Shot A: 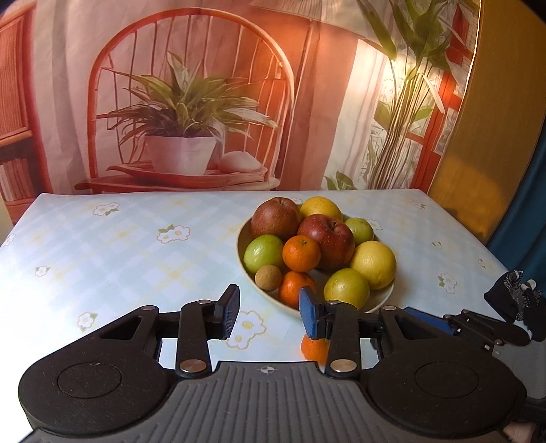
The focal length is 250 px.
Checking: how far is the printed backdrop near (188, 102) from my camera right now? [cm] 41 centimetres
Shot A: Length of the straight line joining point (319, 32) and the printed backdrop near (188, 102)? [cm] 28 centimetres
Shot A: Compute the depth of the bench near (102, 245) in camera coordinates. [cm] 28 centimetres
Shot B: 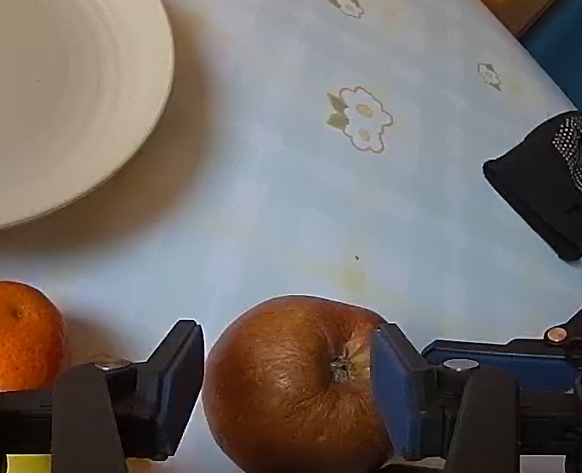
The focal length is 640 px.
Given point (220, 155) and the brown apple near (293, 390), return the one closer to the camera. the brown apple near (293, 390)
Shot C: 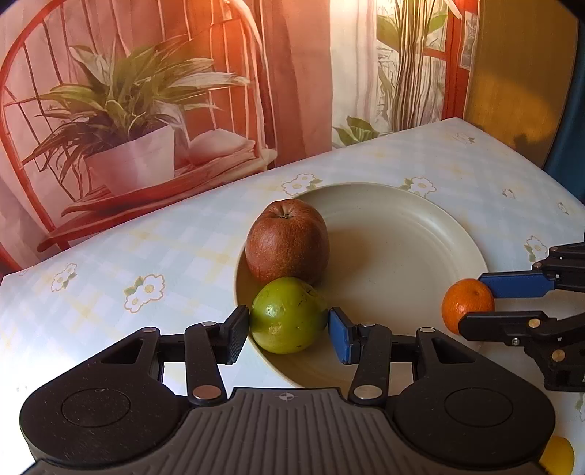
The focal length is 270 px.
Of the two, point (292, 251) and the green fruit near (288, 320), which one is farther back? point (292, 251)
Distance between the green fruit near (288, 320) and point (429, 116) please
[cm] 56 centimetres
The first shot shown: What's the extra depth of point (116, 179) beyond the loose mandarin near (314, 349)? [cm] 27 centimetres
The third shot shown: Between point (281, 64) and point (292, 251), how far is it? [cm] 30 centimetres
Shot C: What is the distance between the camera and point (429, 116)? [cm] 49 centimetres
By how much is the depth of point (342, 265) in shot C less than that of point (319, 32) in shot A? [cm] 15 centimetres
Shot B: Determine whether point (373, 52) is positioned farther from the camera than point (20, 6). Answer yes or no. yes
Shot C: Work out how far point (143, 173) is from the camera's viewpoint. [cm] 35 centimetres
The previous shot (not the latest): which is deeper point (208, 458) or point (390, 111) point (390, 111)
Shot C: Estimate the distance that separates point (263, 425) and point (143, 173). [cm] 40 centimetres
